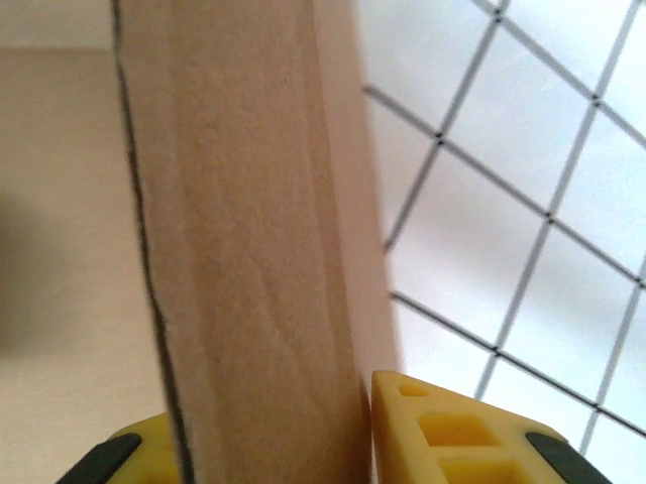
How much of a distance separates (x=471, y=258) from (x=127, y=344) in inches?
7.98

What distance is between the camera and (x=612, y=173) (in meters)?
0.29

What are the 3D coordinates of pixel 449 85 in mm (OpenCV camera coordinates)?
(81, -102, 252)

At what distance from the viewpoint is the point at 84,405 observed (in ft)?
0.60

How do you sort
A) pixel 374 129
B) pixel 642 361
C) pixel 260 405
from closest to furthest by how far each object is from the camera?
pixel 260 405
pixel 374 129
pixel 642 361

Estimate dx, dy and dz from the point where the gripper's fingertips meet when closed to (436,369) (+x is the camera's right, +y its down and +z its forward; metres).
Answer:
(0.068, 0.041, 0.150)

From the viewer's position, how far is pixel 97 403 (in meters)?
0.18

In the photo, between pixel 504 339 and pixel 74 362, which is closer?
pixel 74 362

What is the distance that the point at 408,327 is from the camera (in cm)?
23.8

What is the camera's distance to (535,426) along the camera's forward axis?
6.4 cm

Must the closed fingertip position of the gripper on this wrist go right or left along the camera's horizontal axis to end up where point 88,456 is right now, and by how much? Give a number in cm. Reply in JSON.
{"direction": "left", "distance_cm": 3.7}

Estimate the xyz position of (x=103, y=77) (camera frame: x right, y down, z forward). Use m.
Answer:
(-0.106, -0.082, 0.191)

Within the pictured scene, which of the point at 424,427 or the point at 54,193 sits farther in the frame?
the point at 54,193

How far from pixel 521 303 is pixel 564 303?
39mm

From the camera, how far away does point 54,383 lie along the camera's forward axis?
0.18 metres

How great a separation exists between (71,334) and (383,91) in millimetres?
210

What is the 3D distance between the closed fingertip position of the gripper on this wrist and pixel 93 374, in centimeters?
14.4

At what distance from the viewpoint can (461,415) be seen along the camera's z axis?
7.0 cm

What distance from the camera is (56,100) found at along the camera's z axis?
0.18 metres

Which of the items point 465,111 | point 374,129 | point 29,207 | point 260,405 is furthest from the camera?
point 465,111

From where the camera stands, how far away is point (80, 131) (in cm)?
18.7

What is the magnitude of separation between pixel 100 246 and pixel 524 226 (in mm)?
255

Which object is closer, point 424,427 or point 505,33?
point 424,427

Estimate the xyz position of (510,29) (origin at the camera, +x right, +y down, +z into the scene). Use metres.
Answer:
(0.127, -0.147, 0.268)

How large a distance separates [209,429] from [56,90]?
0.20 m

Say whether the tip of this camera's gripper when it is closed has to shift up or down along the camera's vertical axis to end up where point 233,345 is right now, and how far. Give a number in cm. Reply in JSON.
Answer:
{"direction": "up", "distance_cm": 2.1}

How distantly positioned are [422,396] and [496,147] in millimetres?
229
